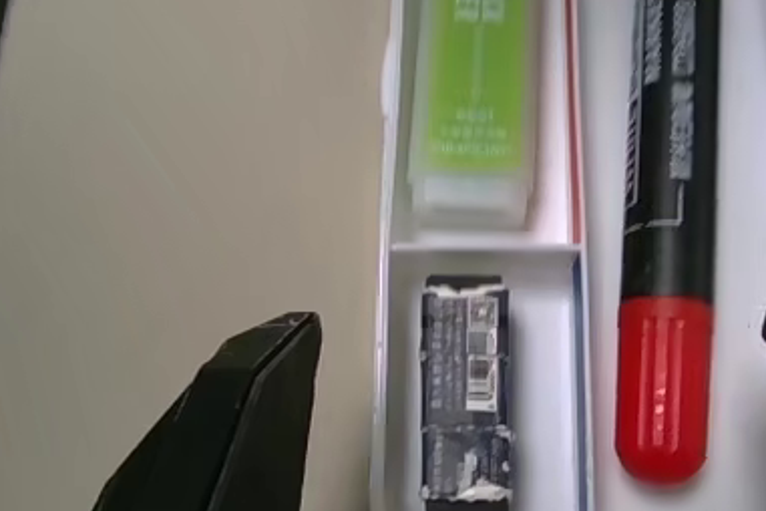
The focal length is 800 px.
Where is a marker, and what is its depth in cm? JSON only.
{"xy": [668, 244], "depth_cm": 14.4}
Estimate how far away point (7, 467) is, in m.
0.147
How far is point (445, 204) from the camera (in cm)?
15.3
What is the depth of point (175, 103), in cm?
16.9
